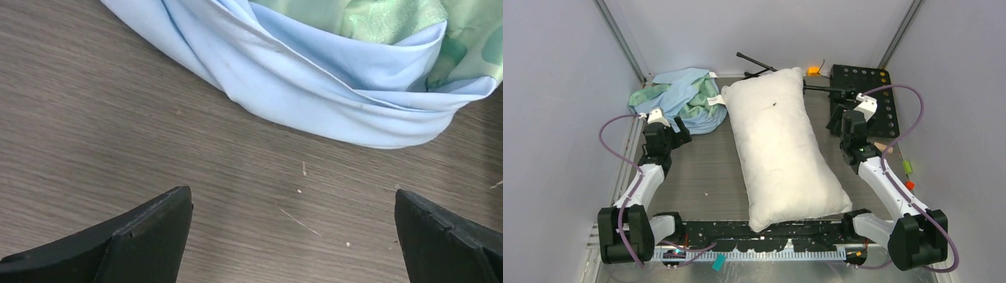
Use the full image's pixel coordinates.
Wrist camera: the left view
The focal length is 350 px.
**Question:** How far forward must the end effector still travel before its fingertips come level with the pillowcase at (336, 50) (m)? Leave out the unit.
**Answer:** 0.117

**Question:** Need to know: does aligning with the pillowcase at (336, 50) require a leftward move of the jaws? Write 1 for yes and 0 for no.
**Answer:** 0

